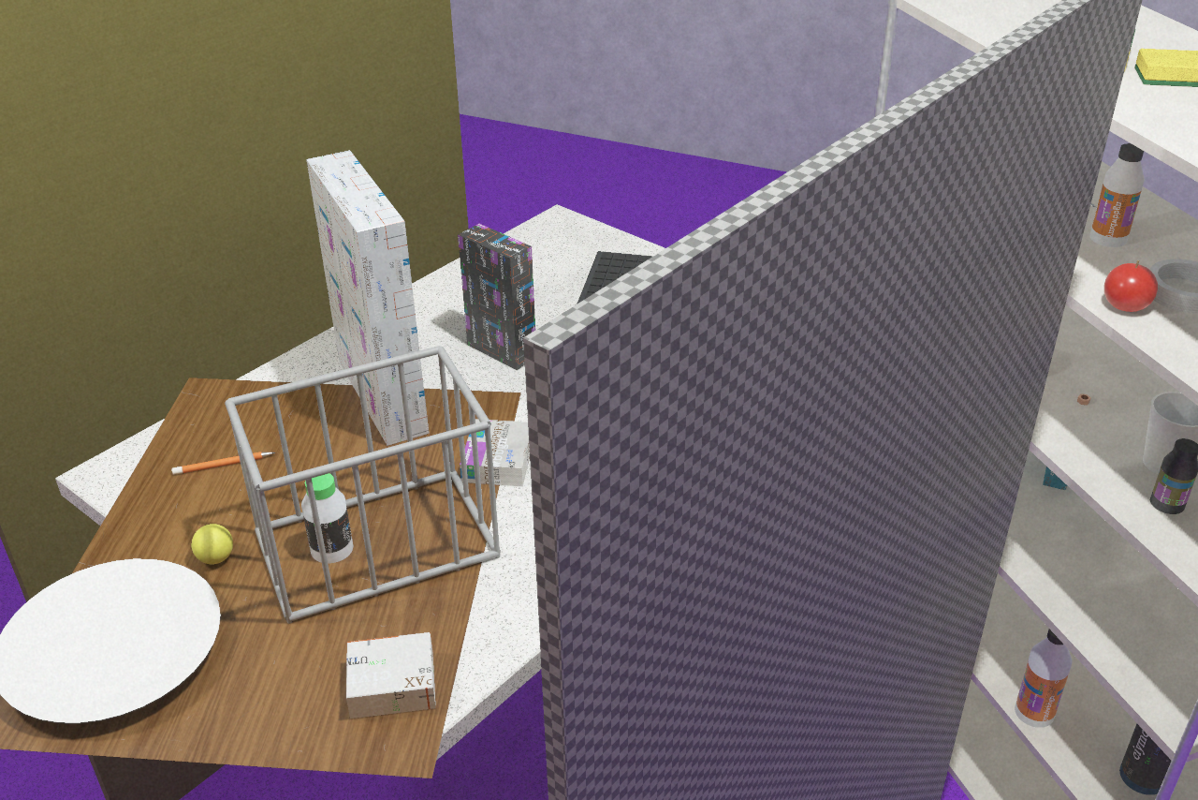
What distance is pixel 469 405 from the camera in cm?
128.0

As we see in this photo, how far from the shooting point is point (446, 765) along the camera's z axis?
2244 mm

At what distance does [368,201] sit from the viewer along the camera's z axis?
1.38 metres

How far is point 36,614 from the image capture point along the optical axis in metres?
1.26

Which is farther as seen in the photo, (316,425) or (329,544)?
(316,425)

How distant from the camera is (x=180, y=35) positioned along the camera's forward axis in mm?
1618

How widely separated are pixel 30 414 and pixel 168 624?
21.62 inches

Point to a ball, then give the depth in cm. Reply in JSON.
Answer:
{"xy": [211, 543], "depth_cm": 131.8}

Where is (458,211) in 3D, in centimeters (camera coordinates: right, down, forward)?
(-24.4, -32.6, 215.9)

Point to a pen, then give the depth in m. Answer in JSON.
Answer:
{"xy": [215, 463], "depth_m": 1.471}

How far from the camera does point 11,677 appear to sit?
119.8 centimetres

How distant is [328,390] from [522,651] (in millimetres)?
519

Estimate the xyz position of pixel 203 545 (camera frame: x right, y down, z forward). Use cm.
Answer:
(-41.8, 15.4, 131.7)

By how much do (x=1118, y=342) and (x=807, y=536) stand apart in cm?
66.1

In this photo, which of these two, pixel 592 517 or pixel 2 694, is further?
pixel 2 694

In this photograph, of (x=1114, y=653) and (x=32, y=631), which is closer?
(x=32, y=631)

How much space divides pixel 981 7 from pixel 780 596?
1.06m

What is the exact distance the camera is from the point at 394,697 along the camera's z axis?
116.7 cm

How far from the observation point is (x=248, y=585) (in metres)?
1.32
